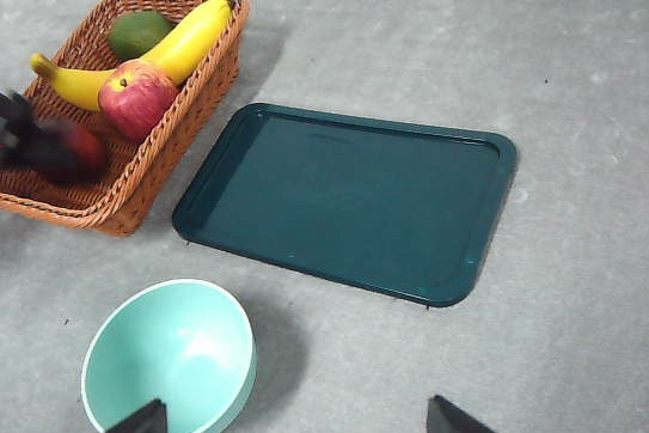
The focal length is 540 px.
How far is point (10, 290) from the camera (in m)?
0.501
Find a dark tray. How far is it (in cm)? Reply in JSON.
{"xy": [371, 203], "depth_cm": 44.2}
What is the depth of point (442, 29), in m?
0.530
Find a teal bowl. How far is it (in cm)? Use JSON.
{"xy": [176, 346], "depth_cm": 41.2}
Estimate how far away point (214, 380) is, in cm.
40.1
